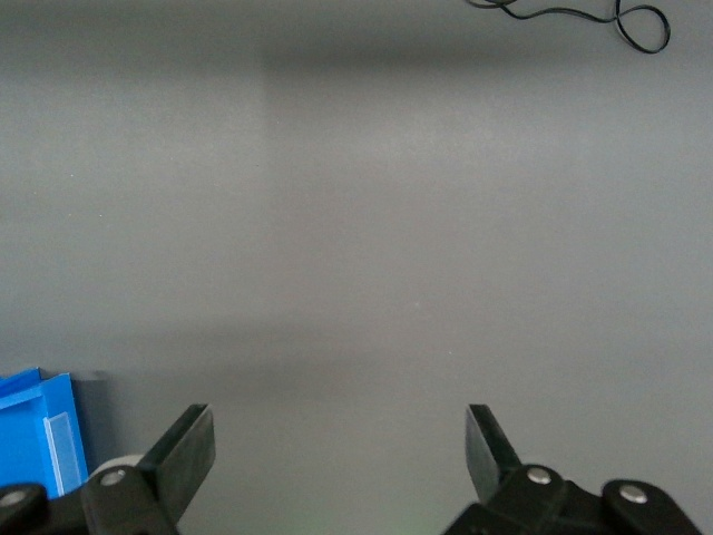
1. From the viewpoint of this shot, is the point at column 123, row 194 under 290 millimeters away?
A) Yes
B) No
B
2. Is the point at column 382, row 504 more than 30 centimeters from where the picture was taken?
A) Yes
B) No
A
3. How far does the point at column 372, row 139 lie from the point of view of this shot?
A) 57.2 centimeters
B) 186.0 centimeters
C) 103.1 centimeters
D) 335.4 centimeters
A
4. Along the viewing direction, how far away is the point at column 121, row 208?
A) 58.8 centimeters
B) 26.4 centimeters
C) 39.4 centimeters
A
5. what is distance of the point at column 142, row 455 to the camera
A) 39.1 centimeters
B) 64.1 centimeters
B
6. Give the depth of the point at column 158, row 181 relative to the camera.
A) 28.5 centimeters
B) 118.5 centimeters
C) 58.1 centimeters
C
